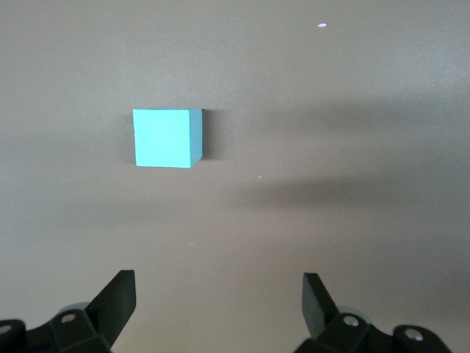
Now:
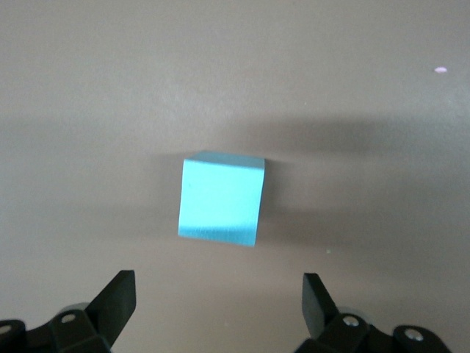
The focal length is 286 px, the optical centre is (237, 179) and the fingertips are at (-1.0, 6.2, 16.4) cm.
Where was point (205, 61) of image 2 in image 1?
[148, 37]
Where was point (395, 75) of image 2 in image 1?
[289, 32]
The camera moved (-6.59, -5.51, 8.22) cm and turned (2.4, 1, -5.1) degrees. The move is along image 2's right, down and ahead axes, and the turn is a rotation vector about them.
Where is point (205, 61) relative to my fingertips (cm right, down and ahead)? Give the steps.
Same point in image 1: (148, 37)
Lens distortion: small
Without the rotation = (148, 37) rotated by (-2.4, -1, 5.1) degrees = (157, 44)
Disparity in x = 157 - 205 = -48 px
Pixels from centre = 157 - 237 = -80 px
Depth = (focal length × move right - pixels from centre × move ahead) / disparity = (286 × (-6.59) - (-80) × 8.22) / (-48) = (-1884.74 - (-657.6)) / (-48) = -1227.14 / (-48) = 25.6 cm
Right of the camera = (x - centre x) × depth / focal length = (205 - 237) × 25.6 / 286 = -2.9 cm
Down from the camera = (y - centre y) × depth / focal length = (61 - 179) × 25.6 / 286 = -10.6 cm
Offset = (right, down, depth) - fingertips = (-2.9, -10.6, 25.6) - (-1.0, 6.2, 16.4) = (-1.9, -16.8, 9.2) cm
Between the fingers? no
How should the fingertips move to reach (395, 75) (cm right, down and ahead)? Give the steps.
Same point in image 1: (289, 32)
Lens distortion: small
Without the rotation = (289, 32) rotated by (-2.4, -1, 5.1) degrees = (295, 52)
Disparity in x = 295 - 395 = -100 px
Pixels from centre = 295 - 237 = 58 px
Depth = (focal length × move right - pixels from centre × move ahead) / disparity = (286 × (-6.59) - 58 × 8.22) / (-100) = (-1884.74 - 476.76) / (-100) = -2361.5 / (-100) = 23.6 cm
Right of the camera ≈ 13.2 cm
Down from the camera ≈ -8.7 cm
Offset = (right, down, depth) - fingertips = (13.2, -8.7, 23.6) - (-1.0, 6.2, 16.4) = (14.2, -14.9, 7.2) cm
Between the fingers? no
